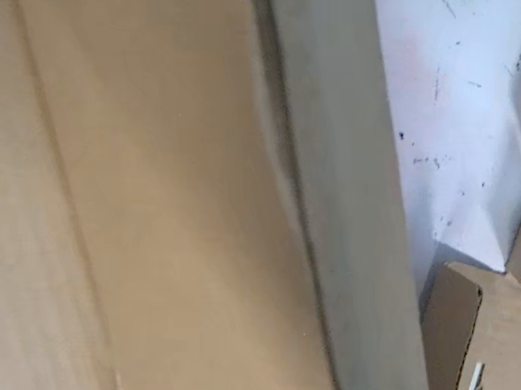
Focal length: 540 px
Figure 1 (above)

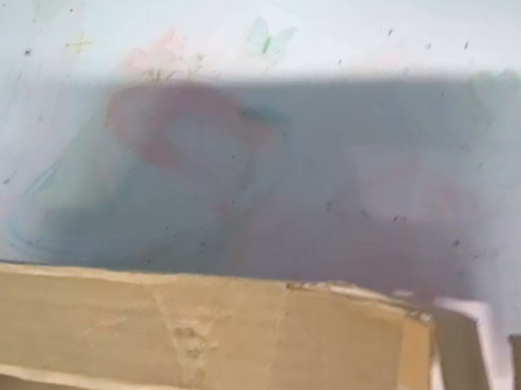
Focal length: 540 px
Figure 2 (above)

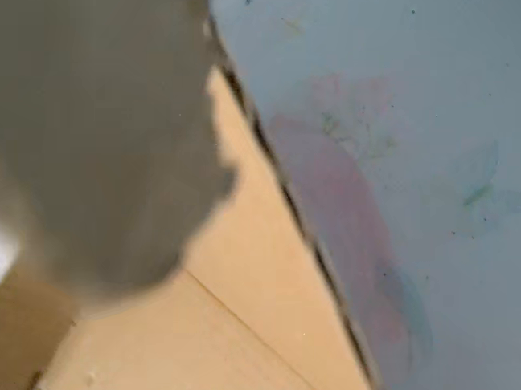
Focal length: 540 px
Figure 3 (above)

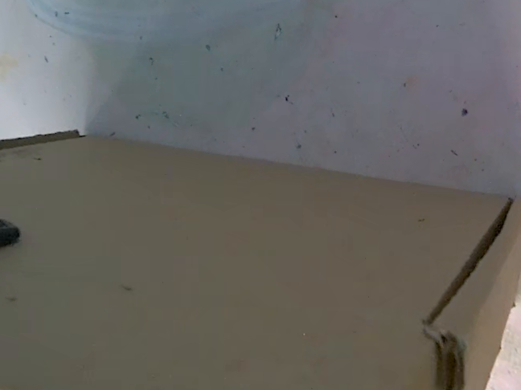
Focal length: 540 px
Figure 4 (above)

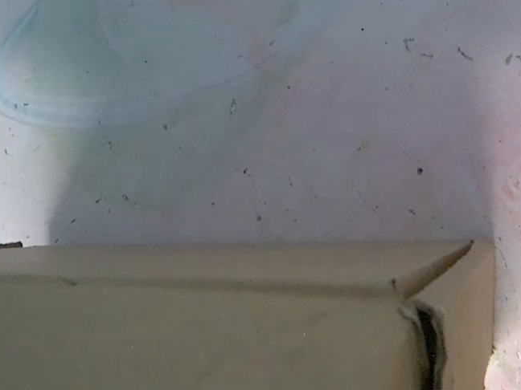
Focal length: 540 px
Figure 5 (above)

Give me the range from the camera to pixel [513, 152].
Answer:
about 9.6 inches
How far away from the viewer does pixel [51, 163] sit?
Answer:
about 15.7 inches
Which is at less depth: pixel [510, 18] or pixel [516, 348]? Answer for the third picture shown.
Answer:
pixel [516, 348]
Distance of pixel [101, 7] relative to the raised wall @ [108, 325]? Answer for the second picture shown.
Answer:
about 15.2 inches
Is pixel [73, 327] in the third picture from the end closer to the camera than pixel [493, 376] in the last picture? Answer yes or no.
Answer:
no
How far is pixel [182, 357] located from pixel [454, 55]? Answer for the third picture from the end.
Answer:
about 8.7 inches
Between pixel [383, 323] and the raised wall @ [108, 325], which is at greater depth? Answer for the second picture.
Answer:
the raised wall @ [108, 325]
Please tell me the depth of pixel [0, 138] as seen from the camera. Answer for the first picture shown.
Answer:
about 8.3 inches
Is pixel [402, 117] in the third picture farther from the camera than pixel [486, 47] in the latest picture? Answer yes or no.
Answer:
yes
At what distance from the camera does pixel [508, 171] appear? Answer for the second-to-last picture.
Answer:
about 9.8 inches
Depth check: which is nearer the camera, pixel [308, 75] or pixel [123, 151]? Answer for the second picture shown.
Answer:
pixel [308, 75]
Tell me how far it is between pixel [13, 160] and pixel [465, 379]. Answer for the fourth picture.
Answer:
about 10.0 inches
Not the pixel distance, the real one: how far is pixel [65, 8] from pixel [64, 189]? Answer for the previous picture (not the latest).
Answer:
about 7.4 inches
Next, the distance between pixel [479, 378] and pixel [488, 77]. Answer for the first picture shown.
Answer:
about 6.6 inches
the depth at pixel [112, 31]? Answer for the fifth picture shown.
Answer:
about 14.9 inches
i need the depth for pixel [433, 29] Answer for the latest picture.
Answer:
about 10.5 inches
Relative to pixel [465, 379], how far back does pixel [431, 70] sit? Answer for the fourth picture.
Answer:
about 5.6 inches
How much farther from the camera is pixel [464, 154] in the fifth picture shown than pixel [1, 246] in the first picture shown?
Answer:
1.5 inches
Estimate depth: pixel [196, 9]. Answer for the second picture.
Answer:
about 20.2 inches
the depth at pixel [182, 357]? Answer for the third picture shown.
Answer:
about 12.9 inches
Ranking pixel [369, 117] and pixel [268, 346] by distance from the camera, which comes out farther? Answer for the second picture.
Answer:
pixel [369, 117]
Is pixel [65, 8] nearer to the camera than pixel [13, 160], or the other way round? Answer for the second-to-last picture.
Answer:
pixel [13, 160]
